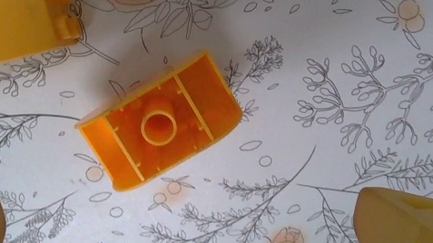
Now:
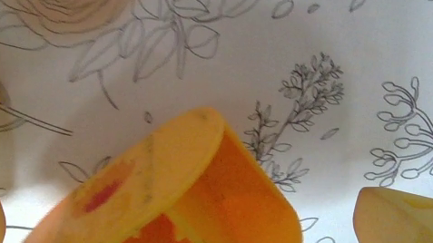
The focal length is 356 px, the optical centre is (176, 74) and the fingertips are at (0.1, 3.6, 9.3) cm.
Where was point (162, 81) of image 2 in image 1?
[176, 39]
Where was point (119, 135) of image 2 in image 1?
[147, 68]
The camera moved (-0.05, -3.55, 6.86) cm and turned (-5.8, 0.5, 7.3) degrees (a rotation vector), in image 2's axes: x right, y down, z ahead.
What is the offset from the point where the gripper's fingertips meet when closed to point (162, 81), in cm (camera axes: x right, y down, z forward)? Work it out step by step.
Match in image 1: (176, 39)
Lens distortion: small
Corrected for the turn = (176, 39) rotated by (5.8, -0.5, -7.3) degrees = (166, 3)
Parallax in y = 3 - 81 = -78 px
Pixels from centre = 3 - 74 = -71 px
Depth = (focal length · move down - pixels from centre · move ahead) / parallax = (356 · (-3.55) - (-71) · 6.86) / (-78) = (-1263.8 - (-487.06)) / (-78) = -776.74 / (-78) = 10.0 cm
Right of the camera = (x - centre x) · depth / focal length = (162 - 176) · 10.0 / 356 = -0.4 cm
Down from the camera = (y - centre y) · depth / focal length = (81 - 74) · 10.0 / 356 = 0.2 cm
Offset = (right, down, depth) - fingertips = (-0.4, 0.2, 10.0) - (0.1, 3.6, 9.3) = (-0.5, -3.4, 0.7) cm
Between the fingers? no
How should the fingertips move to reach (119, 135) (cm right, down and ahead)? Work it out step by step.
Match in image 1: (147, 68)
Lens distortion: small
Corrected for the turn = (147, 68) rotated by (5.8, -0.5, -7.3) degrees = (141, 36)
Parallax in y = 36 - 135 = -99 px
Pixels from centre = 36 - 74 = -38 px
Depth = (focal length · move down - pixels from centre · move ahead) / parallax = (356 · (-3.55) - (-38) · 6.86) / (-99) = (-1263.8 - (-260.68)) / (-99) = -1003.12 / (-99) = 10.1 cm
Right of the camera = (x - centre x) · depth / focal length = (119 - 176) · 10.1 / 356 = -1.6 cm
Down from the camera = (y - centre y) · depth / focal length = (135 - 74) · 10.1 / 356 = 1.7 cm
Offset = (right, down, depth) - fingertips = (-1.6, 1.7, 10.1) - (0.1, 3.6, 9.3) = (-1.7, -1.9, 0.8) cm
Between the fingers? maybe
